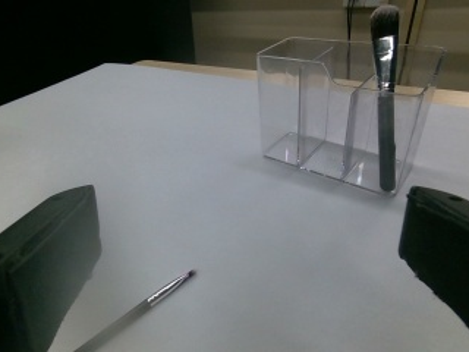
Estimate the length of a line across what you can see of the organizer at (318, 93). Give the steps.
Real span ≈ 11.7 cm
Edge pixels: (342, 181), (352, 42)
Apparent span = √((352 − 342)² + (181 − 42)²) = 139 px
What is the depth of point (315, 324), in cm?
17.5
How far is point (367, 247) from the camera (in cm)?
21.4
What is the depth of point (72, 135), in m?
0.409
